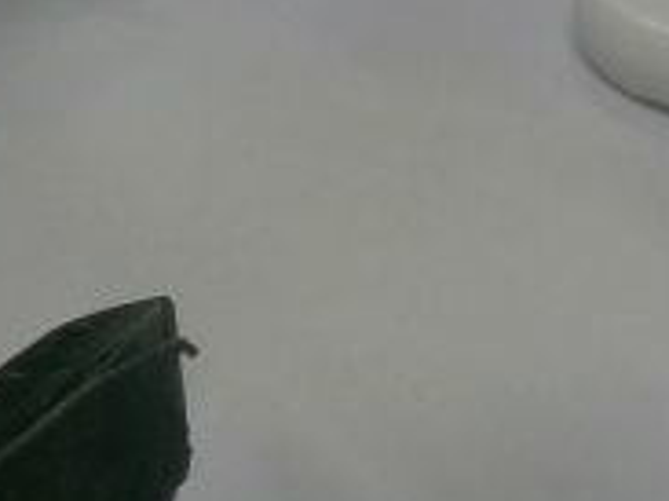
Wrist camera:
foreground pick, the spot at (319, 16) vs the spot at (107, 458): spot at (107, 458)
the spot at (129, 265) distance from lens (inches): 8.9
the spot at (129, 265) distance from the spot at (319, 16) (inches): 6.0
